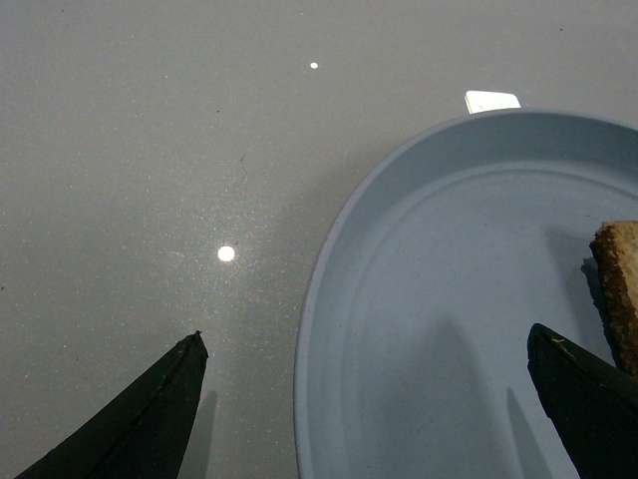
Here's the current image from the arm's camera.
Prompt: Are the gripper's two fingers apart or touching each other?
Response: The gripper's two fingers are apart.

Prompt: In a straight line, how far is the blue plate at <428, 299> from the fingertips, in centimetres? Number only.
Response: 4.2

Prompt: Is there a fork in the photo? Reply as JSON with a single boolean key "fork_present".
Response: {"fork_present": false}

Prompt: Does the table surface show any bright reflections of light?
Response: Yes, small bright spots of light are reflected on the table.

